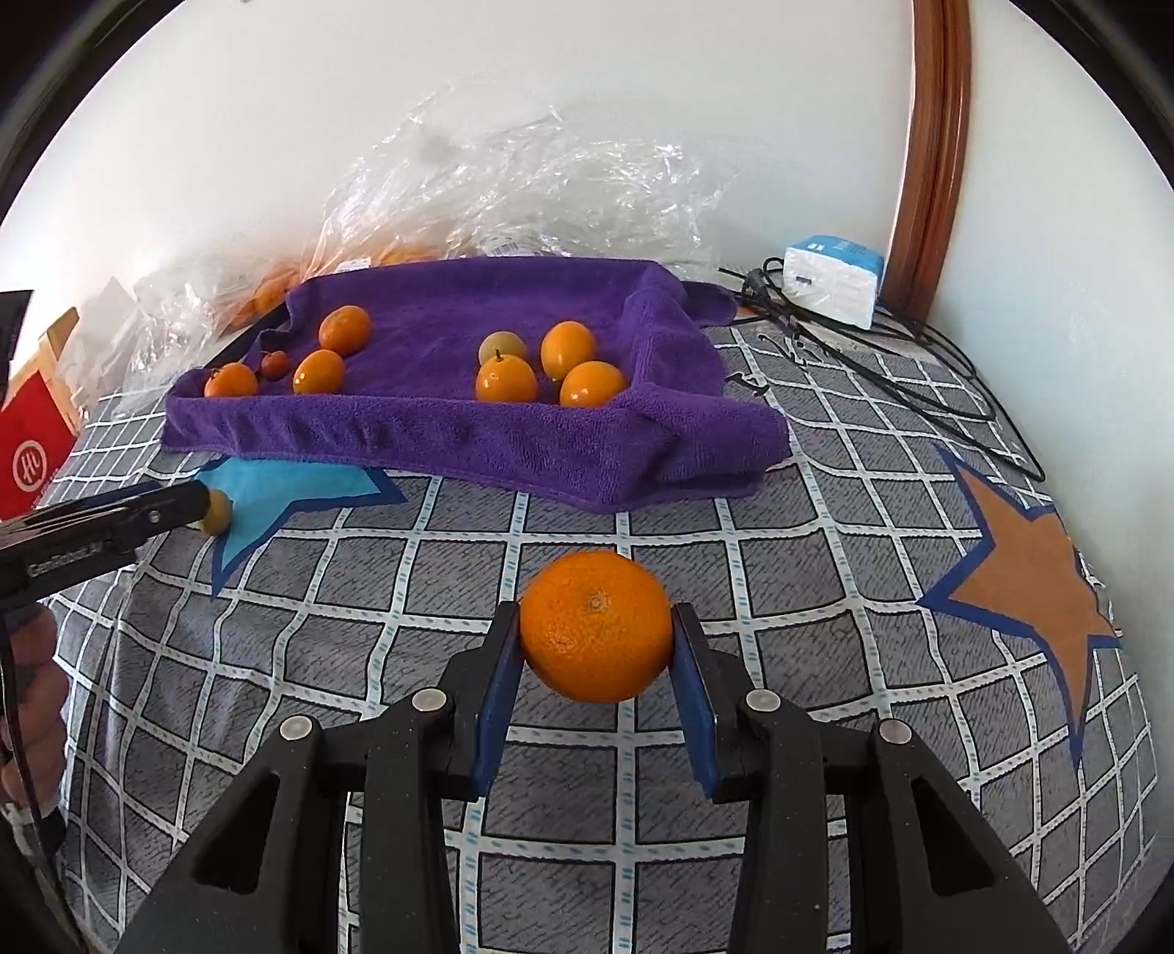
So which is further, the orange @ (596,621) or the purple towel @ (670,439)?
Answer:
the purple towel
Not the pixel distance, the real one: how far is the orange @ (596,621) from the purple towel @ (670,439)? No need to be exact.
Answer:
0.09 m
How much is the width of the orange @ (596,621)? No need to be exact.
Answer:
0.04 m
